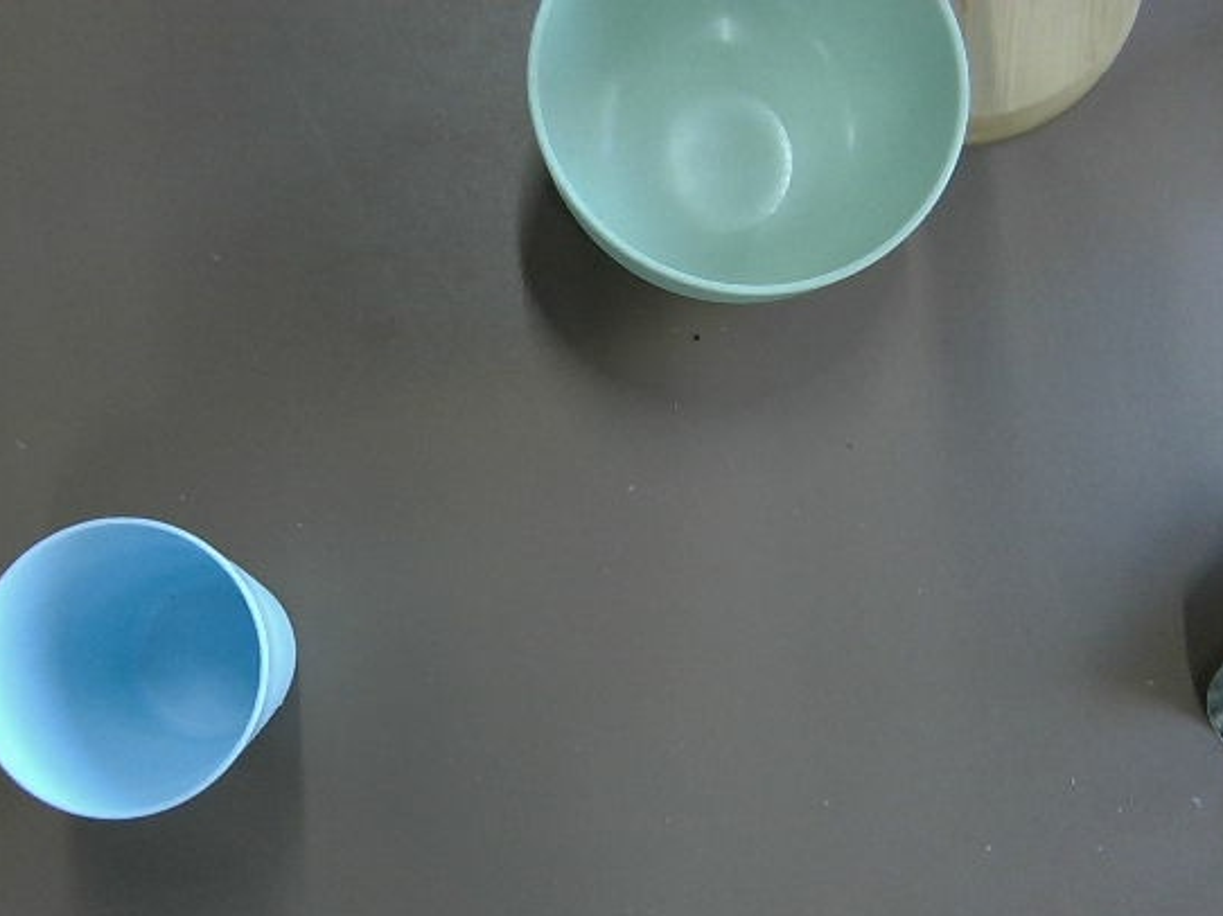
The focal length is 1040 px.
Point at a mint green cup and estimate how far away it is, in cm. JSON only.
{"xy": [745, 152], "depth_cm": 36.2}
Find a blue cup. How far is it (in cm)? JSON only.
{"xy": [134, 659], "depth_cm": 34.8}
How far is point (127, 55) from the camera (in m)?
0.37
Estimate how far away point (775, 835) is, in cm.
35.3
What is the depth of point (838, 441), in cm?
36.5
